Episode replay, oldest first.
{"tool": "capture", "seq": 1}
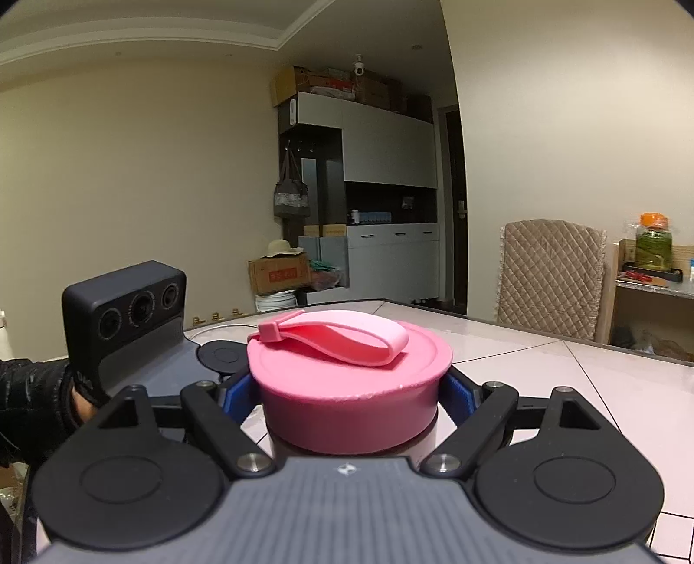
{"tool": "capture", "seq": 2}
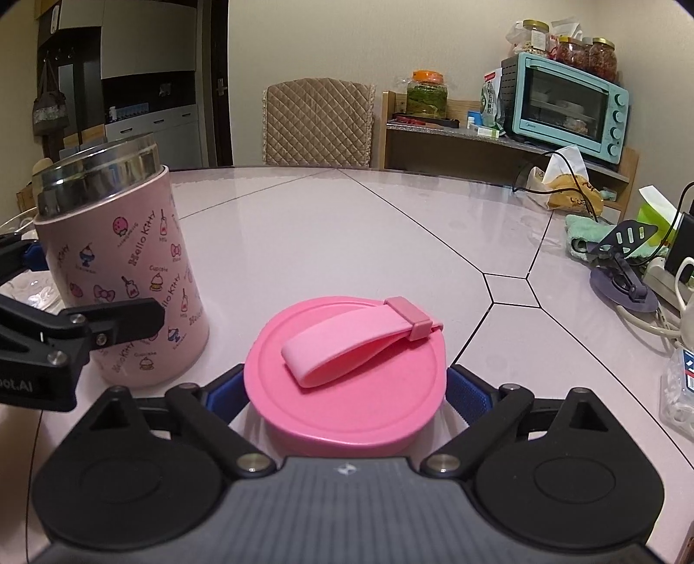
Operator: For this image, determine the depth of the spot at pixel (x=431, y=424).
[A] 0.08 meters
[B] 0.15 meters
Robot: [B]
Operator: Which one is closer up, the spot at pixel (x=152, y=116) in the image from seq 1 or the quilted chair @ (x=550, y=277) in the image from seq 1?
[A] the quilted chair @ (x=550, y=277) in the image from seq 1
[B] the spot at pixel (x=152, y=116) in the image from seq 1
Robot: [A]
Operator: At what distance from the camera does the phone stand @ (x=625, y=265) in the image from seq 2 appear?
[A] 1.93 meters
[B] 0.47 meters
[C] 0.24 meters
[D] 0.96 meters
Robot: [C]
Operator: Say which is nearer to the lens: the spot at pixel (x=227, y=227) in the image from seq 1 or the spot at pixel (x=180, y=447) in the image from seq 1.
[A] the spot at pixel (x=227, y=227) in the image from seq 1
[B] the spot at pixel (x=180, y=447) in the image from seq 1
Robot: [B]
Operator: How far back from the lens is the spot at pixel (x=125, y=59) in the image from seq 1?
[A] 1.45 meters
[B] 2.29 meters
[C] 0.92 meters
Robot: [A]
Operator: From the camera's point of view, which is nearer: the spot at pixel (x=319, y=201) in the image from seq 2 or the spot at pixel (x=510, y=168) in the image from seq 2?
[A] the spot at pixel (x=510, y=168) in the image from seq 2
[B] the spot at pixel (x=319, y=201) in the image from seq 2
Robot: [B]
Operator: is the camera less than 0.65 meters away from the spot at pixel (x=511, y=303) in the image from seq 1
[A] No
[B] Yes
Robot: [A]
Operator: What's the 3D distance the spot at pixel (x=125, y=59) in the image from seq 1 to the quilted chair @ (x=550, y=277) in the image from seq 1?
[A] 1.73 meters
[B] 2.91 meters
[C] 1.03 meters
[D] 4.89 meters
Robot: [B]
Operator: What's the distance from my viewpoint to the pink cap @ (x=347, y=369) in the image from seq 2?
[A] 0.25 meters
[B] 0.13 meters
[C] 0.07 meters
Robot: [B]
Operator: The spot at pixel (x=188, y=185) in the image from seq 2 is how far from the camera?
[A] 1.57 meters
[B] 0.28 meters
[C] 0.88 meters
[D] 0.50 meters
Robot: [D]
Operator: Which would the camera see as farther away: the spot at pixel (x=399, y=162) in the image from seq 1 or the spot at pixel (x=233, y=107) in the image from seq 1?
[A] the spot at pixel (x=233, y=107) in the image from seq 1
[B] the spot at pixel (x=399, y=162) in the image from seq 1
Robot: [B]
